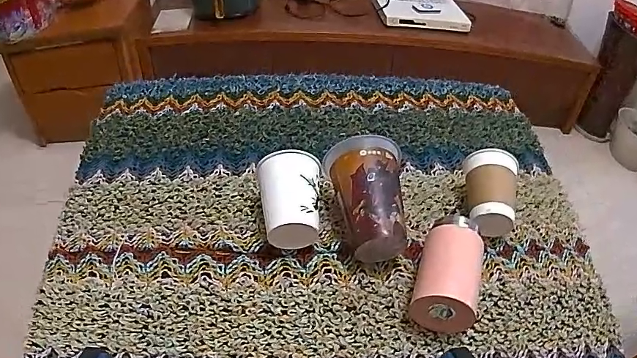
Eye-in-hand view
I want to know how far the printed plastic cup at 288,176 is from the camera.
Answer:
approximately 0.454 m
Could you tell me the width of the printed plastic cup at 288,176?
Answer:
approximately 0.056 m
Measure longest side of the printed plastic cup at 288,176.
Answer:
approximately 0.102 m
